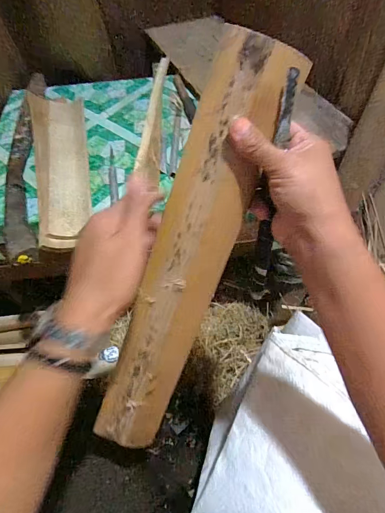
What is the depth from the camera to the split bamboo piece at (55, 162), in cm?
55.1
